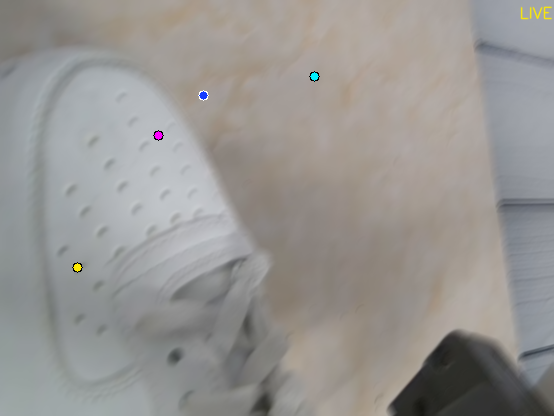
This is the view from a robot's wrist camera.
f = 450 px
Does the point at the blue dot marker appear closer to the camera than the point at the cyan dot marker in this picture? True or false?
true
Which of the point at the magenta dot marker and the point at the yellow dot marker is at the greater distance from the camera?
point at the magenta dot marker
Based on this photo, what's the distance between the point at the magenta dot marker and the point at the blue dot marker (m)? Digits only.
0.095
